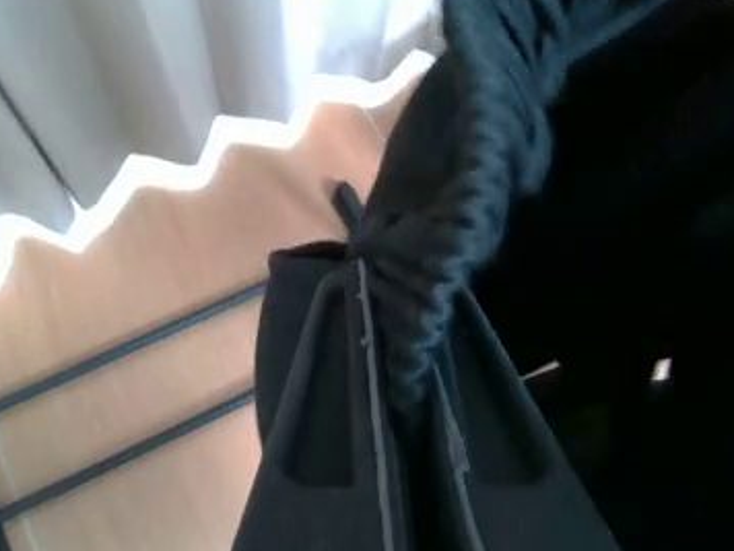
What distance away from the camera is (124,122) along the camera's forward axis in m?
1.155

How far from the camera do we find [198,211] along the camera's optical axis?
1.284m

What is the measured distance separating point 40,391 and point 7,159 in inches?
15.08

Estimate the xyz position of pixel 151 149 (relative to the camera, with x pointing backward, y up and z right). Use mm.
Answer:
(-1240, 232, -400)

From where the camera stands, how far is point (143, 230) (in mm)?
1257

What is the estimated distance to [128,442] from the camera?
1.075 m

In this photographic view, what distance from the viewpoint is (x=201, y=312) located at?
1.184 metres

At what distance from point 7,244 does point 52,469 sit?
0.437m

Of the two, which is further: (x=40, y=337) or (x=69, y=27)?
(x=40, y=337)

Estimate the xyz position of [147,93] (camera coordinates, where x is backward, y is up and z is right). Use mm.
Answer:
(-1110, 299, -364)

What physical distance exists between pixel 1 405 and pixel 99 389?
161mm

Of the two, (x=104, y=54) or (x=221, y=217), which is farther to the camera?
(x=221, y=217)

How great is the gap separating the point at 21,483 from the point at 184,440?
264 millimetres

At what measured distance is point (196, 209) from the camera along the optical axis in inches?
50.62

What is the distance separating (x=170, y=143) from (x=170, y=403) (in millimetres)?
475

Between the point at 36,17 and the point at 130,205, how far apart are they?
44.5 centimetres

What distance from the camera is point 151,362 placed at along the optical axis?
1141mm

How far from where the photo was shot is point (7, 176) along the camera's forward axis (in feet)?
3.545

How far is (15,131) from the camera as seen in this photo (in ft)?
3.328

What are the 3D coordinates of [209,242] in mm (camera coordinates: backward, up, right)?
(-1255, 61, -297)

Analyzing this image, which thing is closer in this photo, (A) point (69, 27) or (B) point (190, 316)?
(A) point (69, 27)
